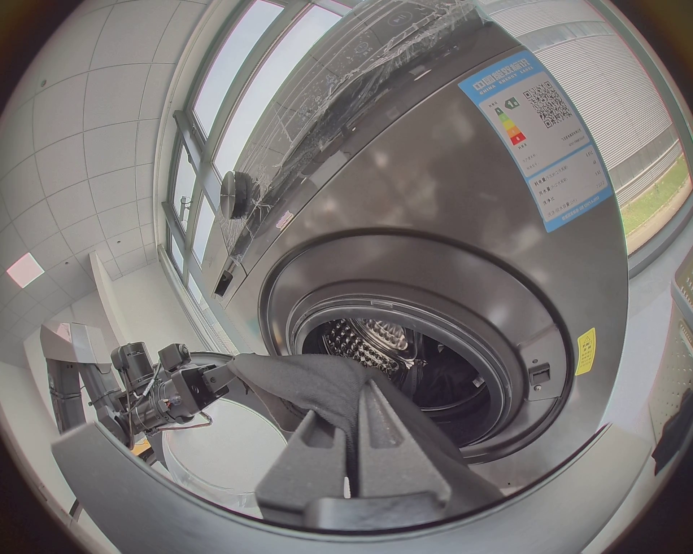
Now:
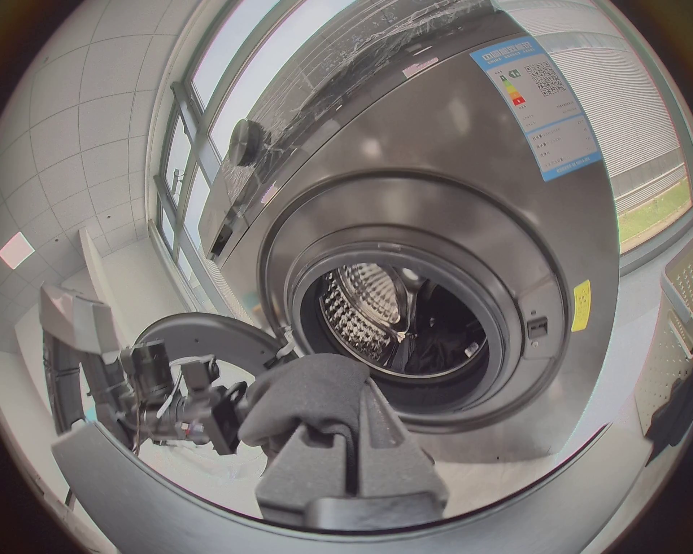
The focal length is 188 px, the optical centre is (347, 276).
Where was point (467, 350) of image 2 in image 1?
[475, 380]
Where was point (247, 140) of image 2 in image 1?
[235, 194]
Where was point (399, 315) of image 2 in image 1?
[407, 342]
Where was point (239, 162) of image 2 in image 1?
[231, 215]
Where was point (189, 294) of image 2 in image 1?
[199, 317]
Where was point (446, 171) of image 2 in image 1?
[436, 229]
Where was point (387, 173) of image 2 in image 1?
[375, 232]
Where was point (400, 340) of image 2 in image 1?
[408, 366]
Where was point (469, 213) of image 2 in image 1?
[463, 271]
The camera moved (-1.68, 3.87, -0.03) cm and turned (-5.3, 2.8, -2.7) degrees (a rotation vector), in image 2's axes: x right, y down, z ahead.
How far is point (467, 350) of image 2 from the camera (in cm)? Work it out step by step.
In image 1: (475, 380)
Lens distortion: too large to triangulate
Estimated depth ≈ 32.1 cm
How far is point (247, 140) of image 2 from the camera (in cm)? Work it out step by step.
In image 1: (235, 194)
Lens distortion: too large to triangulate
Estimated depth ≈ 16.8 cm
